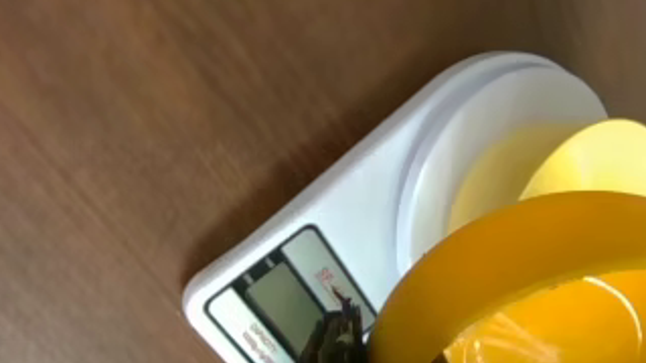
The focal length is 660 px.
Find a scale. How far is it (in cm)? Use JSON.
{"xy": [335, 248], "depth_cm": 28.3}
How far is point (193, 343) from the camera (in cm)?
27.8
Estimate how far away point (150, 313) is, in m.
0.27
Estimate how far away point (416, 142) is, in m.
0.29
